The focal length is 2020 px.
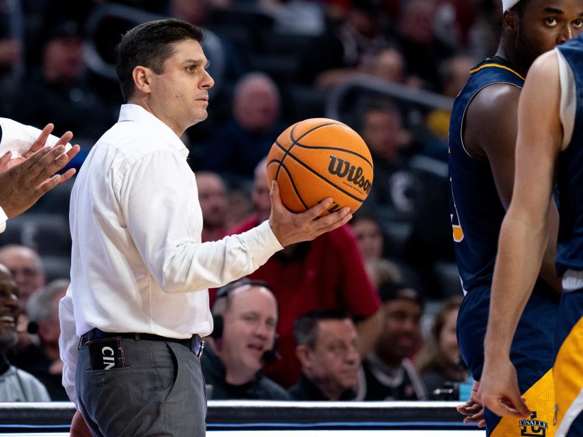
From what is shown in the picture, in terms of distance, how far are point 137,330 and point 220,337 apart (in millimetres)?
4396

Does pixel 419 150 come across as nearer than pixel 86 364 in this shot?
No

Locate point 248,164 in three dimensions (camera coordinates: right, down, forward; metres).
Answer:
(-0.36, -0.45, 16.88)

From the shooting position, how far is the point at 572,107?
4.71 meters

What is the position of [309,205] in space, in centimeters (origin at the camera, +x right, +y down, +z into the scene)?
(5, -4, 598)

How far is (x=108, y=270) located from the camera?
571 centimetres

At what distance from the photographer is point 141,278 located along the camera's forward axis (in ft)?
18.7

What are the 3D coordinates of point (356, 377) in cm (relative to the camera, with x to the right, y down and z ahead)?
(35, 85, 1077)

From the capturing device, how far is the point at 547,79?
4706mm

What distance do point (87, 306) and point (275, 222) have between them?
58 cm

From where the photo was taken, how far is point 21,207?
615 centimetres

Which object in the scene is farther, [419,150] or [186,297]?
[419,150]

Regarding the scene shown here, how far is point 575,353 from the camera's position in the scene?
4569 mm

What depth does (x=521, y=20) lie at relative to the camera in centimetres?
578

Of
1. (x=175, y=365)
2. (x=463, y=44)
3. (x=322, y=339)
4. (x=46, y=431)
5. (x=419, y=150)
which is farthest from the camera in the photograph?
(x=463, y=44)

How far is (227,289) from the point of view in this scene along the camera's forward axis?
10188 mm

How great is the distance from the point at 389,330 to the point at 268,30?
1006cm

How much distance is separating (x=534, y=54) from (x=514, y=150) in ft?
1.42

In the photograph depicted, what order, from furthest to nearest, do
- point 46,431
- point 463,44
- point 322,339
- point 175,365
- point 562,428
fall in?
1. point 463,44
2. point 322,339
3. point 46,431
4. point 175,365
5. point 562,428

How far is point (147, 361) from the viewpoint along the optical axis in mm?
5630

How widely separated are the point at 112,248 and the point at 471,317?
1046 mm

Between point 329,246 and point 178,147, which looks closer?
point 178,147

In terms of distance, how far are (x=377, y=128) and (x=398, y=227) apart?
1.05 meters
